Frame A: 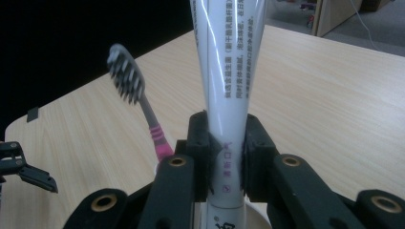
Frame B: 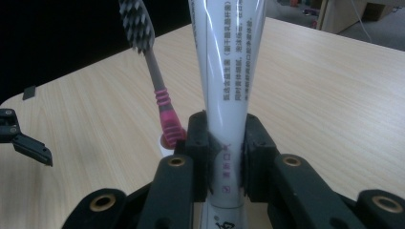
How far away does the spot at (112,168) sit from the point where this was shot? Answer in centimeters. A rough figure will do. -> 25 centimetres
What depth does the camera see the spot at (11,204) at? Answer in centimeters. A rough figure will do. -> 24 centimetres
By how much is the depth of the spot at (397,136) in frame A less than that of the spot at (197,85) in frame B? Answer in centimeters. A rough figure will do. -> 11 centimetres
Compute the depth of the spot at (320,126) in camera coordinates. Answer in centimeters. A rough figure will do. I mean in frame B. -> 25 centimetres
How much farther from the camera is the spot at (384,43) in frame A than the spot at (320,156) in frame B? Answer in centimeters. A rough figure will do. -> 115 centimetres
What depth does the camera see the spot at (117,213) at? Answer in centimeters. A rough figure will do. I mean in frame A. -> 5 centimetres
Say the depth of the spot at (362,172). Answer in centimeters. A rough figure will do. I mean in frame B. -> 20 centimetres
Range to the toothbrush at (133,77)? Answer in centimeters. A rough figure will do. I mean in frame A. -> 11 centimetres
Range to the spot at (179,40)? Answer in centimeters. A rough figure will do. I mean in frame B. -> 48 centimetres
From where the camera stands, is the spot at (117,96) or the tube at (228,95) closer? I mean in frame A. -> the tube at (228,95)
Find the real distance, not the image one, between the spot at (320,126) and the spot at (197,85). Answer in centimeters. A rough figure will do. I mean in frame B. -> 19 centimetres
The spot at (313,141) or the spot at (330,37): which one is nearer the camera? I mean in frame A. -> the spot at (313,141)
